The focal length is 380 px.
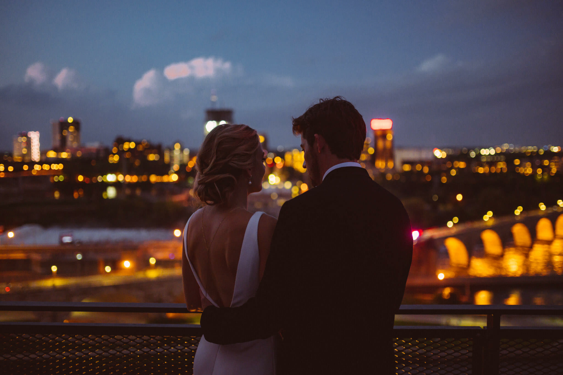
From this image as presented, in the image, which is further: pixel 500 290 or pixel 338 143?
pixel 500 290

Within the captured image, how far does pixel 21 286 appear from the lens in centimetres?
2103

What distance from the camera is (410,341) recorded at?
2.19 metres

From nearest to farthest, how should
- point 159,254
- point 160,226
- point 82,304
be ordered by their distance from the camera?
point 82,304
point 159,254
point 160,226

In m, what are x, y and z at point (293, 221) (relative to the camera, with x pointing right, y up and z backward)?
(0.04, -0.11, -1.23)

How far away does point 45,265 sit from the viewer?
27.5m

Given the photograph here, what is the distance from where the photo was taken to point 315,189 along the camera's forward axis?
127 cm

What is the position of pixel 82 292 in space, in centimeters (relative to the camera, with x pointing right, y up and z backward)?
(-1072, -563, -2027)

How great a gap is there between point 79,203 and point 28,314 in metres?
42.8

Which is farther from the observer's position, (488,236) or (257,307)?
(488,236)

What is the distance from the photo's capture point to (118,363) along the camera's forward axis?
2.28 meters

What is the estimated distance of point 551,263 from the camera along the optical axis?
35.9 meters

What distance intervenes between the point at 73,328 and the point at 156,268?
2746 centimetres

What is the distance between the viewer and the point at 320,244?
125 cm

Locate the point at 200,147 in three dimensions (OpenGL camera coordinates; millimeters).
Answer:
(-326, 162, -1514)

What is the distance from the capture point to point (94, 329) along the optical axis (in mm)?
2178

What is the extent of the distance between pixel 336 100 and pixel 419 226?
45180 millimetres

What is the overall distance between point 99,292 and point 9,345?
20210 mm

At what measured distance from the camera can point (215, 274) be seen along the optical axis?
149cm

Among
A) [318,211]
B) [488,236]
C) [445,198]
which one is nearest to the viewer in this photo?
[318,211]

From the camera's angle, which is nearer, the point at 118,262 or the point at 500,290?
the point at 500,290

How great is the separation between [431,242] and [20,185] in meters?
61.4

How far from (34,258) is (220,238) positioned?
105 ft
